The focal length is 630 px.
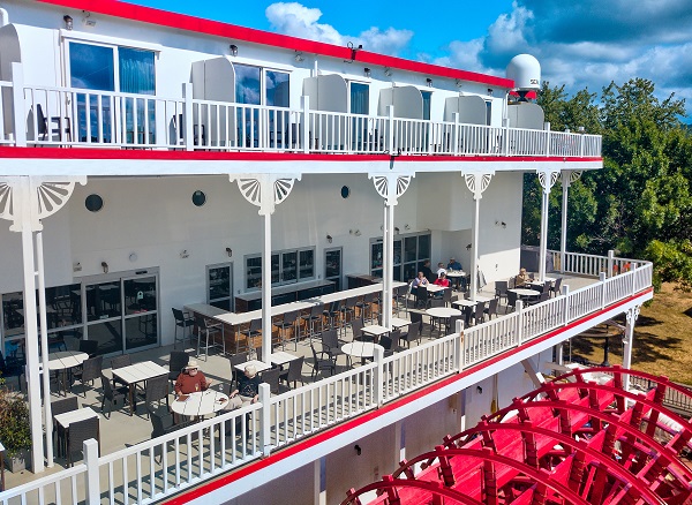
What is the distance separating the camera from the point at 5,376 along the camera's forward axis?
11023 millimetres

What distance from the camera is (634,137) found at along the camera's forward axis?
1102 inches

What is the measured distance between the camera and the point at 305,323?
14.2 m

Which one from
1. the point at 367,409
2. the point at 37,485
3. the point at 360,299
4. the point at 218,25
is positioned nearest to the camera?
the point at 37,485

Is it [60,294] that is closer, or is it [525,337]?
[60,294]

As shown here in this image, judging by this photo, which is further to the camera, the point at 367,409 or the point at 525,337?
the point at 525,337

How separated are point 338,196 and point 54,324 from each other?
26.2 ft

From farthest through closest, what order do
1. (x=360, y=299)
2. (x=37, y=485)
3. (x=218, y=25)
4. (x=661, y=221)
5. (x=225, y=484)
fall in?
1. (x=661, y=221)
2. (x=360, y=299)
3. (x=218, y=25)
4. (x=225, y=484)
5. (x=37, y=485)

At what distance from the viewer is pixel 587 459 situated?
32.6ft

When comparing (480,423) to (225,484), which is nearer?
(225,484)

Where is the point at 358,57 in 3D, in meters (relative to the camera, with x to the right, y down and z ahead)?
(0.31, -5.03, 16.09)

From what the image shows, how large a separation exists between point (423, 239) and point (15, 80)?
14.6m

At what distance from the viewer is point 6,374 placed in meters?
11.1

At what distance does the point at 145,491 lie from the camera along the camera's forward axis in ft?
25.4

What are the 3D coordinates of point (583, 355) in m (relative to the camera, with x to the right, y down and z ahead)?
(9.73, 4.24, 25.69)

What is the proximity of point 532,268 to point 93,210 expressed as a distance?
56.9 ft

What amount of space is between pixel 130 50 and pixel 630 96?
158ft

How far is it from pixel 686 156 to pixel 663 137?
145 cm

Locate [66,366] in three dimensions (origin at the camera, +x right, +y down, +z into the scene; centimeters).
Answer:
(-450, 183, 1008)

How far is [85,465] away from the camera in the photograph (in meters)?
6.73

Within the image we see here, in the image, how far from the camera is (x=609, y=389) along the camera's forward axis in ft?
38.1

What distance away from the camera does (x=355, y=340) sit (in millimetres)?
13484

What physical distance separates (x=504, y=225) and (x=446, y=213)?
3.00 metres
